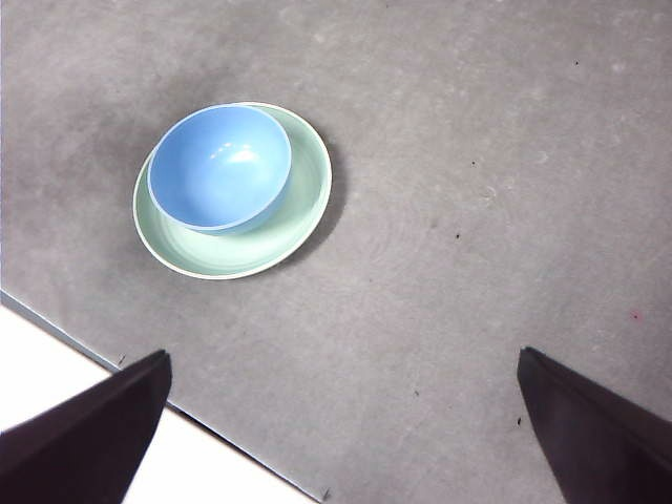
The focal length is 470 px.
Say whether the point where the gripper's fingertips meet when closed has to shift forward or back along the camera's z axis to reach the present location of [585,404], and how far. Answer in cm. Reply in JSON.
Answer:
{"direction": "back", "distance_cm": 3.1}

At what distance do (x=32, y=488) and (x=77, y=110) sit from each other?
59.0cm

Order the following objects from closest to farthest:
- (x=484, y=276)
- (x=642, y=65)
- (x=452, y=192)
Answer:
(x=484, y=276)
(x=452, y=192)
(x=642, y=65)

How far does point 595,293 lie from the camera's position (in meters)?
0.410

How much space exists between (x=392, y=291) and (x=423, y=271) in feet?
0.114

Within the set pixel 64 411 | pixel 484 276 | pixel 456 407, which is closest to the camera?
pixel 64 411

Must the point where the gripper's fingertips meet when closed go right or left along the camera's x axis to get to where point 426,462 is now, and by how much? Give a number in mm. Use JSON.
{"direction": "right", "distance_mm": 64}

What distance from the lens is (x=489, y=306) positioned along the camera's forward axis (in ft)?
1.364

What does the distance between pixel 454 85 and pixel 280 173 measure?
0.213 metres

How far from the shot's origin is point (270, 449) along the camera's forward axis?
0.392m

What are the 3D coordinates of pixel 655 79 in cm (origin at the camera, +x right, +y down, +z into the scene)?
(31.9, -17.6, 48.6)

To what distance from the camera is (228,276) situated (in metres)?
0.434

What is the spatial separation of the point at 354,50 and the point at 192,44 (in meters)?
0.201

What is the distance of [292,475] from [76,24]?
2.026ft

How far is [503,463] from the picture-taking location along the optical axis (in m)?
0.368

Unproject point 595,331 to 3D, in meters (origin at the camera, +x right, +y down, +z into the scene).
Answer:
(0.210, 0.068, 0.398)

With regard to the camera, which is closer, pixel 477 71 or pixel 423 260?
pixel 423 260

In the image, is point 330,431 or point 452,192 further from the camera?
point 452,192

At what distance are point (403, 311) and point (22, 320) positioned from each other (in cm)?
36.9

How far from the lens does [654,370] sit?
381 mm

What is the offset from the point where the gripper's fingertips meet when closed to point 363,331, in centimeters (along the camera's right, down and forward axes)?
(1.6, 4.2, 29.7)

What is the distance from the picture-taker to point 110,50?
0.595 metres

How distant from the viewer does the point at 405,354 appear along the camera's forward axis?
40.8cm

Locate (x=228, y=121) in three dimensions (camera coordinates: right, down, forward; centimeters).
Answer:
(-11.5, -12.8, 47.1)

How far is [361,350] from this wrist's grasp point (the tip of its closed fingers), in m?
0.297

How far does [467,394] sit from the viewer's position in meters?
0.390

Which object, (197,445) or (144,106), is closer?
(197,445)
